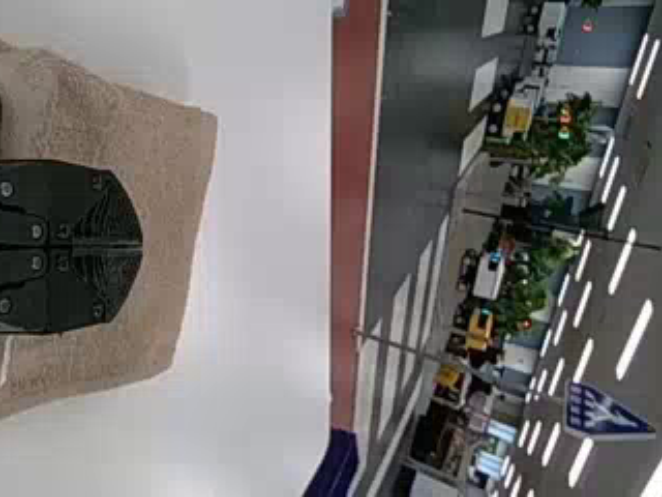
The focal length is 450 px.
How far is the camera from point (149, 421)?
35.8cm

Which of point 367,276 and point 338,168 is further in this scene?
point 367,276

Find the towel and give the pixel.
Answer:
[164,216]

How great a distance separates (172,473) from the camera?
403 millimetres

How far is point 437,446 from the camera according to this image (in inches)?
322.81

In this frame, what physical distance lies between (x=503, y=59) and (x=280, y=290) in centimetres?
829.6

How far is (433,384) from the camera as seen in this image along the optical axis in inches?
326.65

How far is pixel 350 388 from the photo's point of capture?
395.2 centimetres

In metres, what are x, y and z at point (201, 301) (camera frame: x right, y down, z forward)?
(-0.113, 0.046, 0.384)

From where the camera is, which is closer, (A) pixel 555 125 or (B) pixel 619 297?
(B) pixel 619 297

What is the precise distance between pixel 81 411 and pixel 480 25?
6166mm

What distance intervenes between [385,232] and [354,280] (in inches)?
24.24

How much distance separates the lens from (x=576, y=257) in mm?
10019

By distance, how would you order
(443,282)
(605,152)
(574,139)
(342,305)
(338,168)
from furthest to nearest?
(605,152) > (574,139) > (443,282) > (342,305) > (338,168)

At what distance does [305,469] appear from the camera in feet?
2.46

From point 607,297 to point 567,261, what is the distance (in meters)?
2.37

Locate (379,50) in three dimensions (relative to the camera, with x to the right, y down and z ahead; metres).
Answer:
(0.296, -1.230, 2.809)

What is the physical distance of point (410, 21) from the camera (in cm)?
324.8
